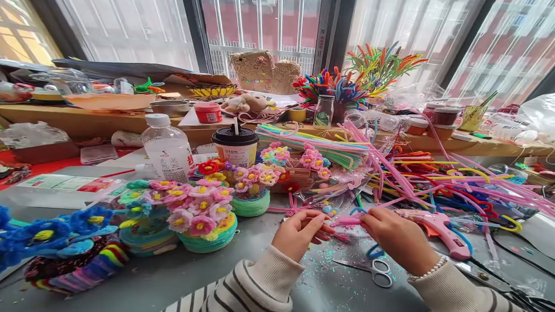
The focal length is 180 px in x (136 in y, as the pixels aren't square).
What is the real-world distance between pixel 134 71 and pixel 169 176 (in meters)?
0.870

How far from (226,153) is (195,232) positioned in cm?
18.0

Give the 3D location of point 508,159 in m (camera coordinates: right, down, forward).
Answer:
(0.856, 0.021, 0.507)

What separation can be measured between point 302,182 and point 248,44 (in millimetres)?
1113

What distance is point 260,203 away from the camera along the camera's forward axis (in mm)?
345

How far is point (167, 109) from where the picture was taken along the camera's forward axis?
61.2 cm

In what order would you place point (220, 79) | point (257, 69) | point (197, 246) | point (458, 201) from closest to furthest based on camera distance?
point (197, 246)
point (458, 201)
point (220, 79)
point (257, 69)

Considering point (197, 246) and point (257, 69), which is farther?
point (257, 69)

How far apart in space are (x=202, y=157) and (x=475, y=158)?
35.78 inches

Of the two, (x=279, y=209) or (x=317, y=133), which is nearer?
(x=279, y=209)

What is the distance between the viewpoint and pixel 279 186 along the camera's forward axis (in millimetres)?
427

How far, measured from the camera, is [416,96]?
0.610 metres

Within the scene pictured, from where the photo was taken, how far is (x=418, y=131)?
482 millimetres

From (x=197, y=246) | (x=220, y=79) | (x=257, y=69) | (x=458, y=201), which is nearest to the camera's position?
(x=197, y=246)

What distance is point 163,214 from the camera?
0.961ft

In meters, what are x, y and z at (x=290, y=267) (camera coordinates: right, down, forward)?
(0.016, 0.161, 0.198)

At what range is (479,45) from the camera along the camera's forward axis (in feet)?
2.367

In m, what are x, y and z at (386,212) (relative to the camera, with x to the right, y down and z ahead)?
(0.165, 0.116, 0.246)

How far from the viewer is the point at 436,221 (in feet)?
0.982

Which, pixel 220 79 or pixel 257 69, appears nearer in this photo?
pixel 220 79

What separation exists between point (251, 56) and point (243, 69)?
9.4 centimetres

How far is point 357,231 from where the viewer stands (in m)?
0.317

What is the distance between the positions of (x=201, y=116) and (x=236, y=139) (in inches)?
7.91
